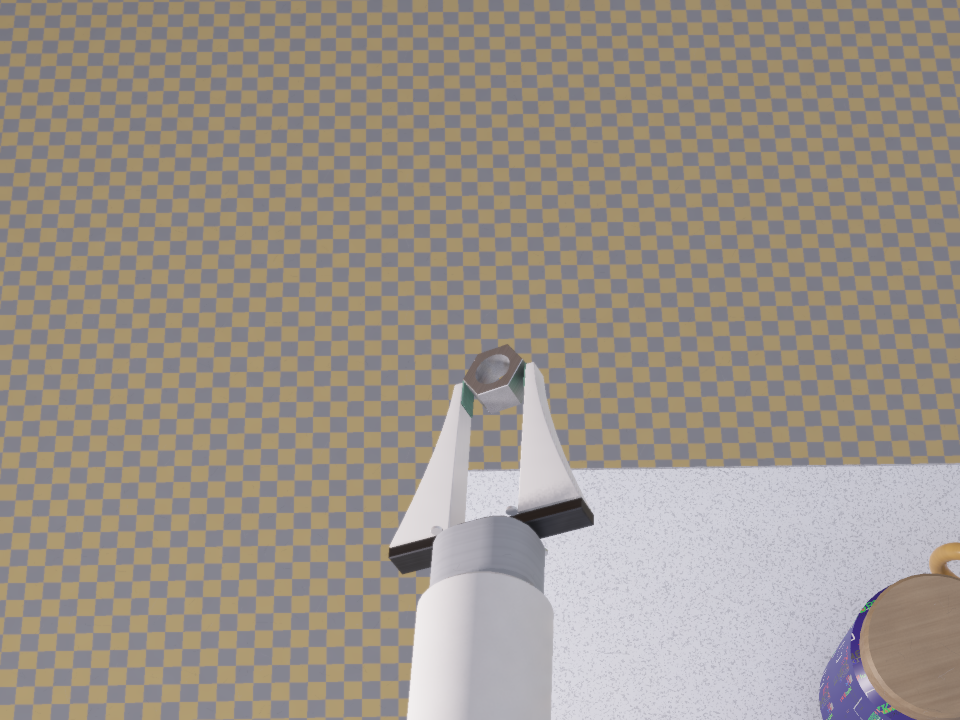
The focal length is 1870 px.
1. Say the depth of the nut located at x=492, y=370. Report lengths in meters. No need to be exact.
0.8
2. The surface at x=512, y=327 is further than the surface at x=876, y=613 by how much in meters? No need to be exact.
1.0
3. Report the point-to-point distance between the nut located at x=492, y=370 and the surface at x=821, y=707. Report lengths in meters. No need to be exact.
0.3
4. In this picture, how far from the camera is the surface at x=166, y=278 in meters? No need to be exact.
2.0
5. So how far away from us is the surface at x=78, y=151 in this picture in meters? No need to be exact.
2.1
